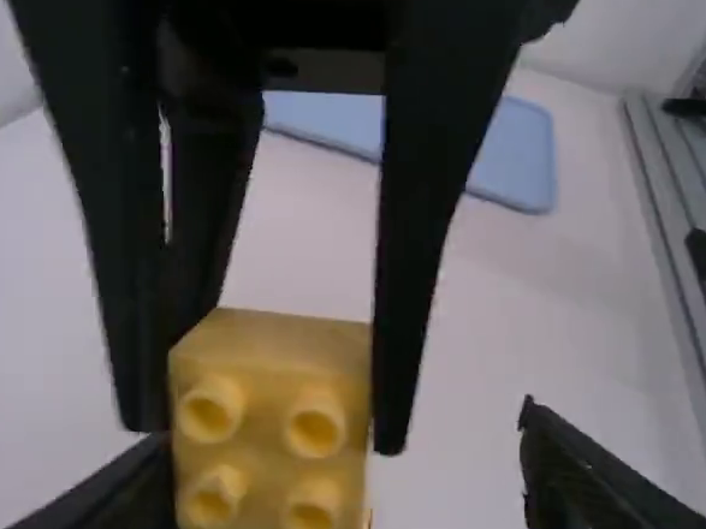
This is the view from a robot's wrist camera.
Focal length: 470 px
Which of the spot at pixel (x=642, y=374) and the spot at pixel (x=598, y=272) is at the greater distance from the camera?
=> The spot at pixel (x=598, y=272)
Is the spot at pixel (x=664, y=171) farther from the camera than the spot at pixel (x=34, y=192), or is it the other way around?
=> The spot at pixel (x=664, y=171)
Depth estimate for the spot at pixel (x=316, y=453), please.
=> Roughly 71 millimetres
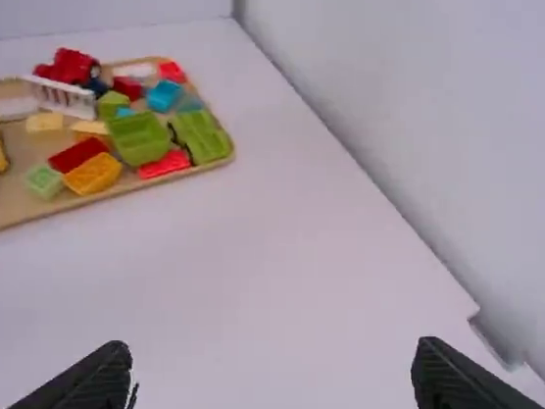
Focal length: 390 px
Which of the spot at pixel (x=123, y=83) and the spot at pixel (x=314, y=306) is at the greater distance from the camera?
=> The spot at pixel (x=123, y=83)
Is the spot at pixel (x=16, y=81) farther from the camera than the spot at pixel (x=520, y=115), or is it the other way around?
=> The spot at pixel (x=16, y=81)
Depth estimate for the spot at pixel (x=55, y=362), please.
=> Roughly 343 millimetres
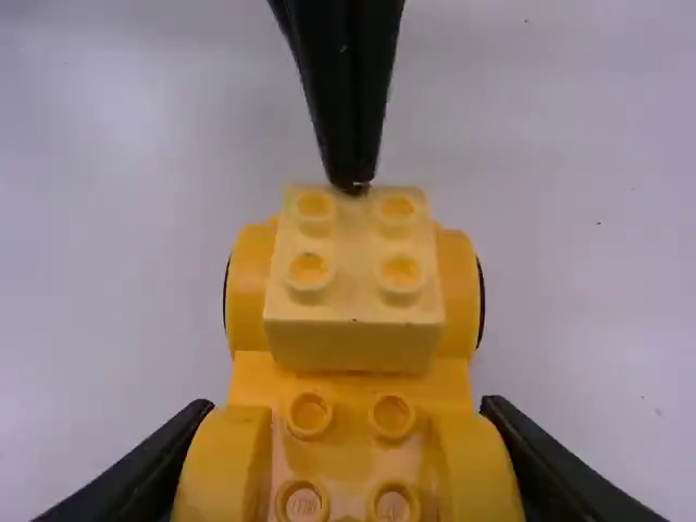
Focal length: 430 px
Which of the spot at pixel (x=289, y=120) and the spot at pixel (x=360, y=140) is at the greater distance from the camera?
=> The spot at pixel (x=289, y=120)
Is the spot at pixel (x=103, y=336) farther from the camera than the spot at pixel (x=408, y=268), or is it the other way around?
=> The spot at pixel (x=103, y=336)
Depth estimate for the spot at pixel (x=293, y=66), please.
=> Roughly 205 millimetres
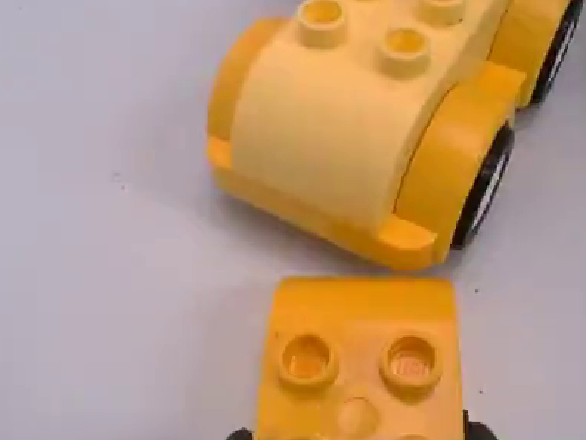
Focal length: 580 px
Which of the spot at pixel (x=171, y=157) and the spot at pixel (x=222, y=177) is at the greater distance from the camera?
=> The spot at pixel (x=171, y=157)
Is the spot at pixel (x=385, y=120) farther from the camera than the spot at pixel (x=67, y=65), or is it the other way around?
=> The spot at pixel (x=67, y=65)
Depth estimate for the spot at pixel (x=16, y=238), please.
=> Roughly 136 millimetres
